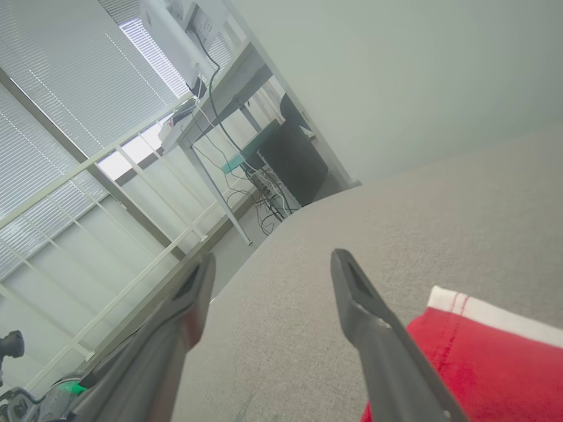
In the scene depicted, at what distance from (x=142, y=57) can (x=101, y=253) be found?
5.441ft

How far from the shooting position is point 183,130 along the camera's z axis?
1413 millimetres

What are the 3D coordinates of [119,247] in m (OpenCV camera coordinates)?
(-1.336, 0.302, 2.299)

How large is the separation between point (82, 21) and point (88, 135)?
2.868 ft

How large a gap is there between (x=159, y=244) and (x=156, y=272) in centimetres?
24.1

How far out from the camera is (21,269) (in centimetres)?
195.5

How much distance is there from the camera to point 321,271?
0.37 meters

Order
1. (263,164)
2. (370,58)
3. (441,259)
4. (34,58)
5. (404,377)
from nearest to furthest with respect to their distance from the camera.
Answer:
1. (404,377)
2. (441,259)
3. (370,58)
4. (263,164)
5. (34,58)

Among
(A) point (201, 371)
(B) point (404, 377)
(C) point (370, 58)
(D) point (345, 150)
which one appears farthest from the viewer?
(D) point (345, 150)

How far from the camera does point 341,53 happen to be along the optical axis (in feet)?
2.38

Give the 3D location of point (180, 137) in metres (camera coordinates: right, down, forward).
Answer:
(-0.526, -0.380, 1.510)

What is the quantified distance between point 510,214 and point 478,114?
497 mm

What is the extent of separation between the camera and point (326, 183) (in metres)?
2.04

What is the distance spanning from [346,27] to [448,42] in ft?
0.71

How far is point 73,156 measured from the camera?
7.034 ft

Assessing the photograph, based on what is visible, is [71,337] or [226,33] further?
[71,337]

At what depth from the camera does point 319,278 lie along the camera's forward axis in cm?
35.9

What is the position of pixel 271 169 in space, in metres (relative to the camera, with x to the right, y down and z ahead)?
(-0.057, -0.233, 1.674)

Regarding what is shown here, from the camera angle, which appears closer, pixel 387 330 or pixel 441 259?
pixel 387 330

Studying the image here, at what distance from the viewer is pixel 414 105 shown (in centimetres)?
70.8

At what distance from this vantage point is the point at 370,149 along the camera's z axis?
0.86 metres

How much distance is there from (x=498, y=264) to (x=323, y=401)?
0.569ft

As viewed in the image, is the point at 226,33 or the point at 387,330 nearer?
the point at 387,330
